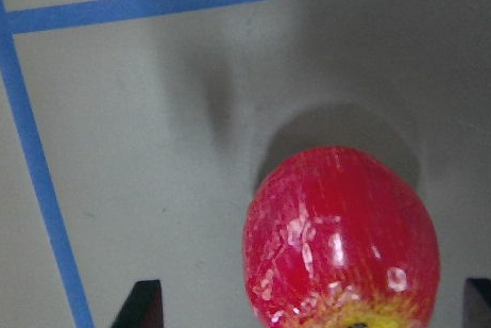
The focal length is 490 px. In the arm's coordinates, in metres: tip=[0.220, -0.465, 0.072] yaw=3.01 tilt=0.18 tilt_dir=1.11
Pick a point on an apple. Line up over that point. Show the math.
Apple: pixel (341, 252)
Spot straight below the gripper: (314, 268)
Gap right in the picture ≈ 0.009 m
Gap up in the picture ≈ 0.005 m
Picture right, in the arm's axes = (cos(yaw), sin(yaw)) = (cos(3.01), sin(3.01)) = (-0.991, 0.131)
Picture up, in the arm's axes = (-sin(yaw), cos(yaw)) = (-0.131, -0.991)
Move = gap right * picture right + gap up * picture up = 0.009 * (-0.991, 0.131) + 0.005 * (-0.131, -0.991) = (-0.010, -0.004) m
Target = tip + move = (0.220, -0.465) + (-0.010, -0.004) = (0.210, -0.469) m
Length of the move = sqrt((-0.010)^2 + (-0.004)^2) = 0.011 m
Lined up before moving (within 0.02 m)? 0.011 < 0.02, so yes
